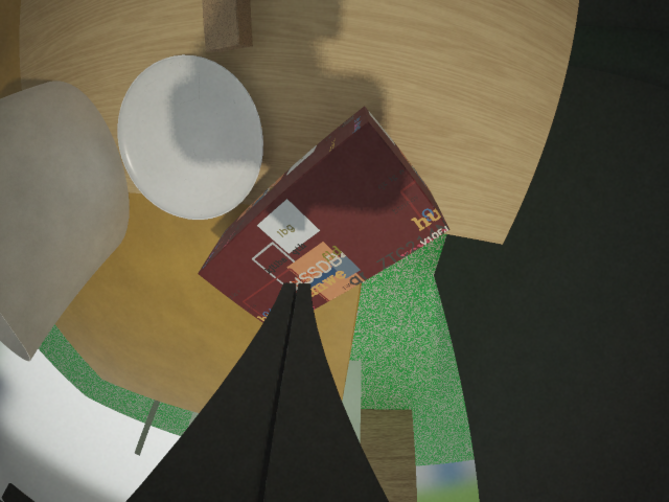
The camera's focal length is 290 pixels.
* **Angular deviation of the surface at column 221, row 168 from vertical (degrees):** 90
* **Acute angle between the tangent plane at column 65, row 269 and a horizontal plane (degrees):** 90
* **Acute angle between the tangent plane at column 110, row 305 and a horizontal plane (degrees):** 0
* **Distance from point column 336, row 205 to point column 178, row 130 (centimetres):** 15.0
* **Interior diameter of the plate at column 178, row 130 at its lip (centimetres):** 14.0
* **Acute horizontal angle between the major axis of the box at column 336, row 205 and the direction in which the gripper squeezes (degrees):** 45
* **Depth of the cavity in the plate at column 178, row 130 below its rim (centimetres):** 0.8
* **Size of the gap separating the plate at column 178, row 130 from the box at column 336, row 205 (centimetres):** 0.8
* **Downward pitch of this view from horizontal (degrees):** 53
